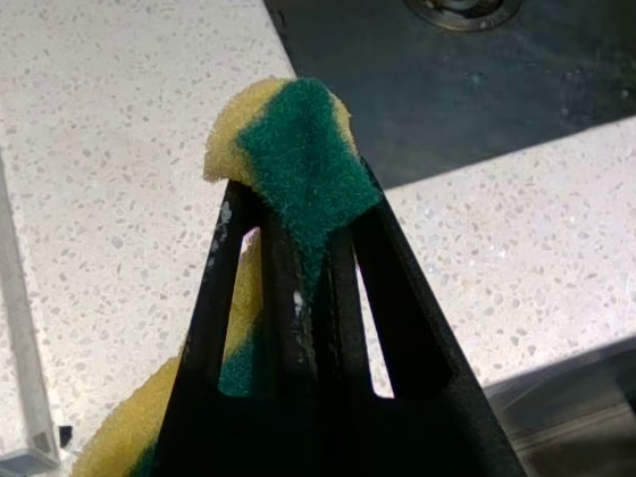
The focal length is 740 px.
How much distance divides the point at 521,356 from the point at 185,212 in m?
0.154

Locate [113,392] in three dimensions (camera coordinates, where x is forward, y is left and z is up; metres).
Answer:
(0.284, 0.080, -0.060)

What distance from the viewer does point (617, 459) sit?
112.0 centimetres

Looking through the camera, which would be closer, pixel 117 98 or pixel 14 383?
pixel 14 383

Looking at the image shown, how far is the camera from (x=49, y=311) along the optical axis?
0.302 metres

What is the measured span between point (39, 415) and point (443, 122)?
0.431 m

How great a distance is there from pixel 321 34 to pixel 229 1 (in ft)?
0.821

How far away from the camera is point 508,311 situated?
0.318m

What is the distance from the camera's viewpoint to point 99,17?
0.392 meters

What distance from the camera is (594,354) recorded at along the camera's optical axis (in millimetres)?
318

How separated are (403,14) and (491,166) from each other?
1.174 feet

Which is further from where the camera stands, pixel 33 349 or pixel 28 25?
pixel 28 25

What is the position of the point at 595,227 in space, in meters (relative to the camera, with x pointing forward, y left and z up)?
(0.339, -0.119, 0.005)

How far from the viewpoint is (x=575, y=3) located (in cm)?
69.5

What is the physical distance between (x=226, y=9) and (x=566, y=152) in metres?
0.190

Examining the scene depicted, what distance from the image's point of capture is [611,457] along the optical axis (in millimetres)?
1121

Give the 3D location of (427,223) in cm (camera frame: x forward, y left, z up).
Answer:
(32.9, -4.6, 0.7)

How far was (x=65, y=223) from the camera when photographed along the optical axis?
0.326 meters

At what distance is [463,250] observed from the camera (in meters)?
0.327

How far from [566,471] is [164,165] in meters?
0.936
